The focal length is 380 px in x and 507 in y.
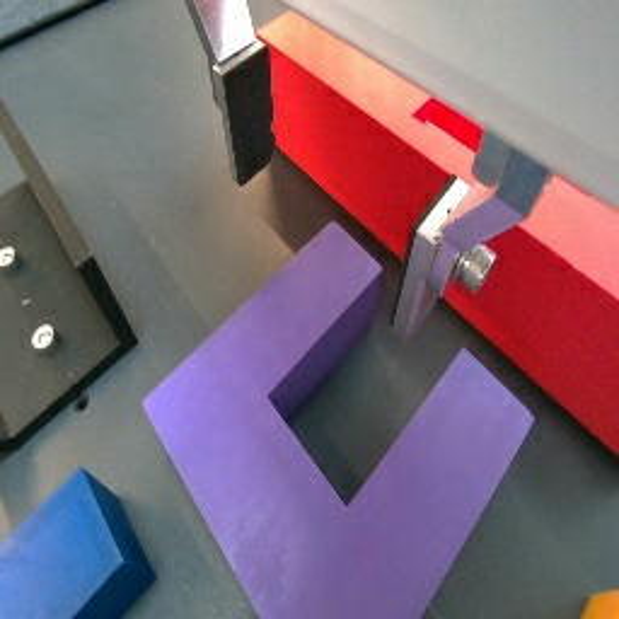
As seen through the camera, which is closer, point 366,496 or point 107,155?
point 366,496

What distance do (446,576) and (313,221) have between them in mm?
143

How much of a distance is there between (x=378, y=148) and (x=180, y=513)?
14.5 centimetres

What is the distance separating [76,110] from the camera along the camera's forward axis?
26.7cm

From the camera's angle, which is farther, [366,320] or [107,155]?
[107,155]

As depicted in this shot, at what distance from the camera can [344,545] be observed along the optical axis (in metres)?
0.12

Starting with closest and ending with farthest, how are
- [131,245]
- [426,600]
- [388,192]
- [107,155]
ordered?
[426,600] < [388,192] < [131,245] < [107,155]

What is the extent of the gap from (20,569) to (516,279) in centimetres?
18.6

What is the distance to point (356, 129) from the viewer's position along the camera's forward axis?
17.9 centimetres

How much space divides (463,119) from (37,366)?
0.23 metres

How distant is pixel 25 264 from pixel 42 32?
0.693 feet

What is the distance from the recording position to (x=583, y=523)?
144mm

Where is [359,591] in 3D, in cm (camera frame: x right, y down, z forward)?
(1.6, 6.2, 10.9)

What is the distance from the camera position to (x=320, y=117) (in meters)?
0.20

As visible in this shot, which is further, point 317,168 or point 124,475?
point 317,168

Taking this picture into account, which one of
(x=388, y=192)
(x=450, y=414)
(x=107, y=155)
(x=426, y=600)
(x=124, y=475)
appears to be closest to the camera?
(x=426, y=600)

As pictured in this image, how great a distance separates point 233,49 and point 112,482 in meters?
0.14

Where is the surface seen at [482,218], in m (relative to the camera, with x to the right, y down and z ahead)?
(0.048, -0.018, 0.100)

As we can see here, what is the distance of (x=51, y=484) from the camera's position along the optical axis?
6.04 inches

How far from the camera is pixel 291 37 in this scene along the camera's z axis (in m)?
0.20

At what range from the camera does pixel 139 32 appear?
0.31 meters

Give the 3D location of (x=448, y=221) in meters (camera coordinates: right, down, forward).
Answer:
(0.043, -0.019, 0.110)

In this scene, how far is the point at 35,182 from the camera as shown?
16.0cm
